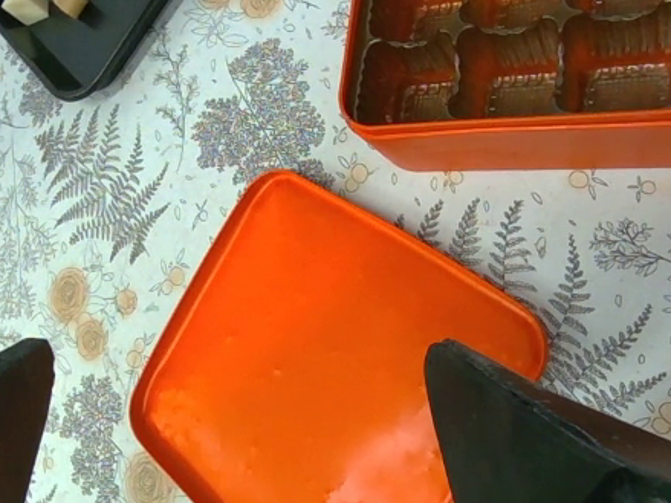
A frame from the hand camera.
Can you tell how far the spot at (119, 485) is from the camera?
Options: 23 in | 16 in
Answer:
16 in
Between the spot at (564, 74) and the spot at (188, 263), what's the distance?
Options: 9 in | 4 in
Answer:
9 in
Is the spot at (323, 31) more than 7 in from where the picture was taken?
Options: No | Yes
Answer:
Yes
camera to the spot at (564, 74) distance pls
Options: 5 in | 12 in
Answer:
12 in
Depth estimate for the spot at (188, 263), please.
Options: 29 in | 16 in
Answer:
16 in
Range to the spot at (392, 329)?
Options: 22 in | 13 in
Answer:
13 in
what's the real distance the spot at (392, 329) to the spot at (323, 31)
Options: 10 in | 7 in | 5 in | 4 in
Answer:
7 in
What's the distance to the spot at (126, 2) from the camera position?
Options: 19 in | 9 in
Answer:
19 in
